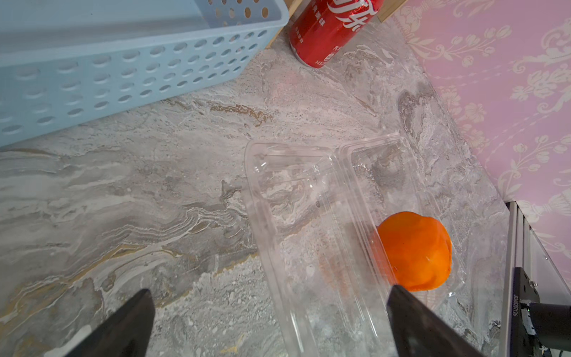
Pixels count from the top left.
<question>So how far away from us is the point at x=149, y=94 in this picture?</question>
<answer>0.171 m</answer>
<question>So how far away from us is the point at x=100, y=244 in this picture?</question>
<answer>0.150 m</answer>
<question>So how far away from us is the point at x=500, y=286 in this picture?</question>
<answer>0.469 m</answer>
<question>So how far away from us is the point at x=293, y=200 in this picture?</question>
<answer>0.251 m</answer>
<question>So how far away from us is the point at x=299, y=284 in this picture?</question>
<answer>0.229 m</answer>
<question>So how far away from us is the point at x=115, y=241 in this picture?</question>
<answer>0.155 m</answer>
